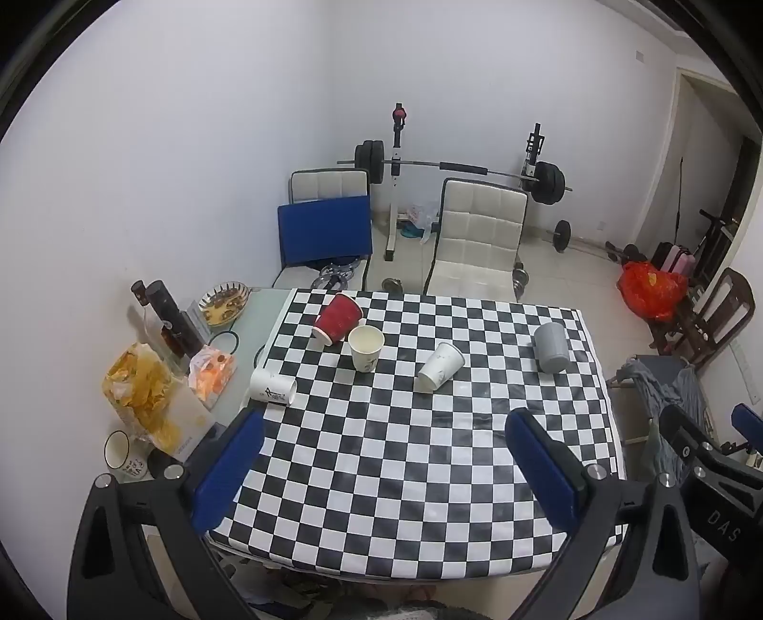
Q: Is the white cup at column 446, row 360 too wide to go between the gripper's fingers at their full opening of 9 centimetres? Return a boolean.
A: false
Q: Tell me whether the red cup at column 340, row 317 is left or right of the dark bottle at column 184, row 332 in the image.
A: right
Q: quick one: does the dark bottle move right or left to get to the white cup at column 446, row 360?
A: right
